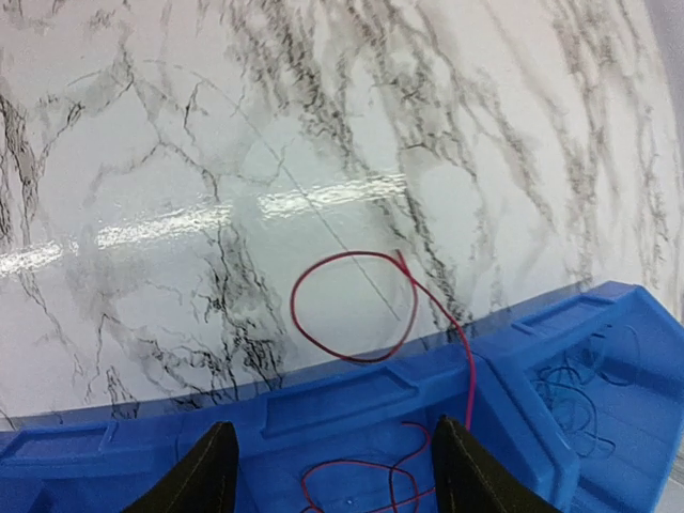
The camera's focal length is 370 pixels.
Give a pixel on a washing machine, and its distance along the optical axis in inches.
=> I can't tell, because I don't see any washing machine.
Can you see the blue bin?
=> yes
